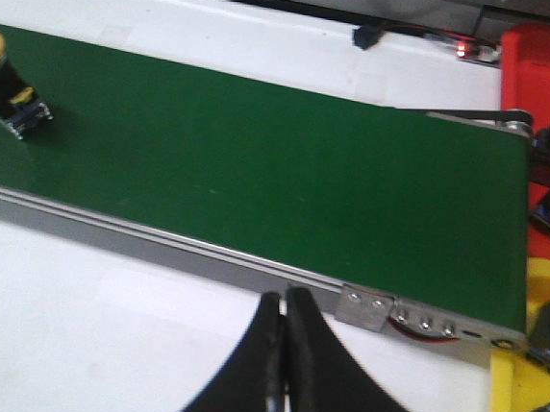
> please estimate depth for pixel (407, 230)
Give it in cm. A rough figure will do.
31 centimetres.
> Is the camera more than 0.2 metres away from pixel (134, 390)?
Yes.
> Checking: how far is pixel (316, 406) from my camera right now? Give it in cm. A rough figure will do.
7 centimetres.
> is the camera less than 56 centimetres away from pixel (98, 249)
Yes.
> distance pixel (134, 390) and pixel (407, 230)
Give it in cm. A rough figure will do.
22 centimetres.
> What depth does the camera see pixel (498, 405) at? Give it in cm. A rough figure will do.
30 centimetres.
